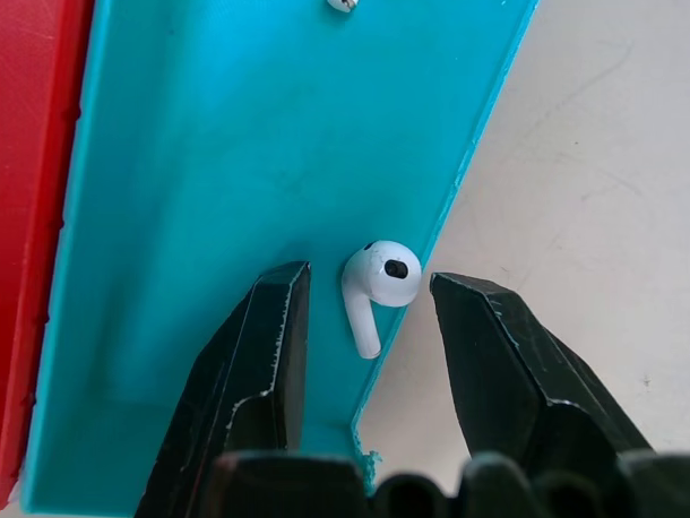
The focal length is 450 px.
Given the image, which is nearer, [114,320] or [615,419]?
[615,419]

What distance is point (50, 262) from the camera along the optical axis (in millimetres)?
79

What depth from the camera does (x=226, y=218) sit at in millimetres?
104

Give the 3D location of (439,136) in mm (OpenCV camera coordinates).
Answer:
(22, -29, 104)

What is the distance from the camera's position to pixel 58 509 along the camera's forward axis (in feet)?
0.282

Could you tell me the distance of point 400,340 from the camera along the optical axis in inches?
4.72

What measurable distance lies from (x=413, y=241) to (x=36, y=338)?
0.083 meters

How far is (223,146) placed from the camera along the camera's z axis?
98 mm

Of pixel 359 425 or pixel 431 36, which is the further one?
pixel 359 425

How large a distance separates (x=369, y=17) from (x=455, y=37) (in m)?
0.020

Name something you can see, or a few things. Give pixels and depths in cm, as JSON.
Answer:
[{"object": "earbud", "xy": [377, 283], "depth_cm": 10.0}]

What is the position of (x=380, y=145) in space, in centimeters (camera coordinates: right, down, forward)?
(0.8, -2.6, 10.2)

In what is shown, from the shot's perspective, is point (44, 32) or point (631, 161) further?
point (631, 161)

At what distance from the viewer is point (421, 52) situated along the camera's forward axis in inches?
3.83

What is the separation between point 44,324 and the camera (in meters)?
0.081

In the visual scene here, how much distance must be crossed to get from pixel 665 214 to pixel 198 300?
0.428ft

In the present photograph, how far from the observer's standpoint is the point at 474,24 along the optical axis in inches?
3.81

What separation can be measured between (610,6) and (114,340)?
139 mm
